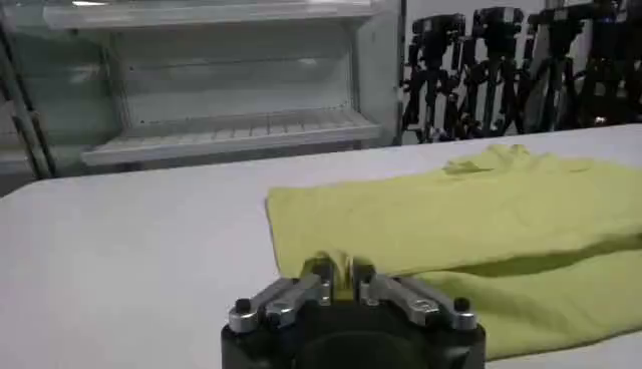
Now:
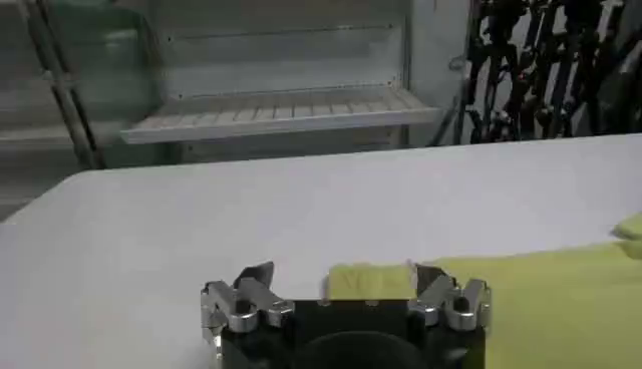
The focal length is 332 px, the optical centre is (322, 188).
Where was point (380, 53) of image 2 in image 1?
[332, 80]
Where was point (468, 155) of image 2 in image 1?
[390, 154]
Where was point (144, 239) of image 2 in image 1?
[98, 223]
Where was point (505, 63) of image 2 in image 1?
[439, 86]
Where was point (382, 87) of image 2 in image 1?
[335, 110]
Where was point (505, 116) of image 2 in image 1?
[442, 132]
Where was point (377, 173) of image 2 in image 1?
[310, 169]
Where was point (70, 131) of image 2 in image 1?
[30, 156]
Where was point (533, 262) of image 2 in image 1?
[417, 219]
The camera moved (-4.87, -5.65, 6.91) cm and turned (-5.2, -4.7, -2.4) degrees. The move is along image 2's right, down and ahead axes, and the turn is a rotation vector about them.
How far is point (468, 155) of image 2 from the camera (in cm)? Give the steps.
In image 1: (390, 154)
Lens distortion: small
Corrected for the turn = (390, 154) rotated by (5.2, 4.7, 2.4) degrees = (422, 126)
Parallax in x = 422 − 468 = -46 px
Pixels from centre = 422 − 322 = 100 px
Depth = (focal length × move right − pixels from centre × move ahead) ÷ parallax = (332 × (-4.87) − 100 × 6.91) ÷ (-46) = (-1616.84 − 691) ÷ (-46) = -2307.84 ÷ (-46) = 50.2 cm
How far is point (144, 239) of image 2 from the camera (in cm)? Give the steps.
In image 1: (98, 223)
Lens distortion: small
Corrected for the turn = (98, 223) rotated by (5.2, 4.7, 2.4) degrees = (136, 183)
Parallax in y = 183 − 239 = -56 px
Pixels from centre = 183 − 188 = -5 px
Depth = (focal length × move down − pixels from centre × move ahead) ÷ parallax = (332 × (-5.65) − (-5) × 6.91) ÷ (-56) = (-1875.8 − (-34.55)) ÷ (-56) = -1841.25 ÷ (-56) = 32.9 cm
